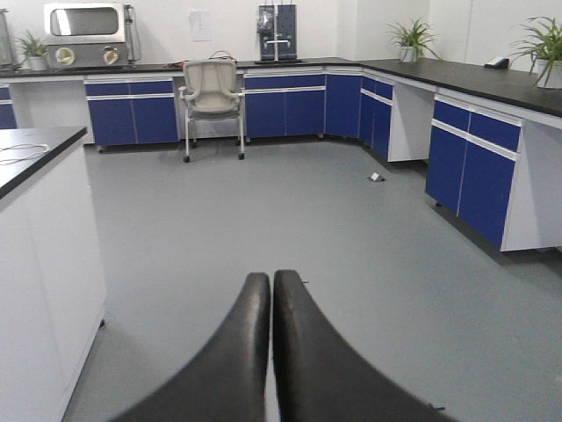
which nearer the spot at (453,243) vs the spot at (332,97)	The spot at (453,243)
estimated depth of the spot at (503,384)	1.35 m
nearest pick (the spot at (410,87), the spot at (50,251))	The spot at (50,251)
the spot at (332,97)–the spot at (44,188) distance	3.36 m
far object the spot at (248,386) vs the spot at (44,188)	The spot at (44,188)
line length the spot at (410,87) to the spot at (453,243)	1.42 m
